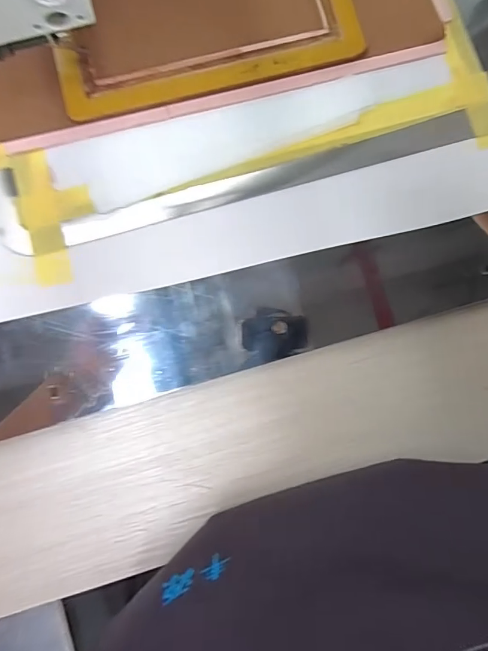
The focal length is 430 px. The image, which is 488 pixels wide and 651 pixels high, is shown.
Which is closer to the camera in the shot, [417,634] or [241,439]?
[417,634]

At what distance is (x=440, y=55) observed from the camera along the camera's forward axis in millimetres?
310

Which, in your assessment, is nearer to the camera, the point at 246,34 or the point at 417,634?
the point at 417,634

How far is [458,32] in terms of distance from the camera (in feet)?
1.02

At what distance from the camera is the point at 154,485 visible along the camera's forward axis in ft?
1.06

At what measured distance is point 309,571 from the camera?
0.25 metres

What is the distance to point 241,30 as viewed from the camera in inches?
12.22

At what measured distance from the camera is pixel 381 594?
23.3 centimetres

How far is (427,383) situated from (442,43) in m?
0.27

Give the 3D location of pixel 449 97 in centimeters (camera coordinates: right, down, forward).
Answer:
(16.1, -17.7, 30.9)

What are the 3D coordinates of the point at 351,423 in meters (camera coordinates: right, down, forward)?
(0.081, 0.071, 0.329)

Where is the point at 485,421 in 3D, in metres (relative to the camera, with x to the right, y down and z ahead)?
(0.183, 0.071, 0.326)

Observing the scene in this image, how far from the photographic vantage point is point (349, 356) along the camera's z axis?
33.1 cm

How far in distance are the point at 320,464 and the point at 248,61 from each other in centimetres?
30.3

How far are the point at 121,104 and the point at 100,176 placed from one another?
5.7 centimetres

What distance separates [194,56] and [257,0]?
0.07 meters

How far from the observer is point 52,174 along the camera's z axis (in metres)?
0.32

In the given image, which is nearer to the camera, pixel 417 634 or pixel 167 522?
pixel 417 634

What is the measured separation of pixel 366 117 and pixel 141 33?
0.18 m

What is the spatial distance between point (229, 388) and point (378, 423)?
0.11 meters

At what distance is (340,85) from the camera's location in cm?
30.9
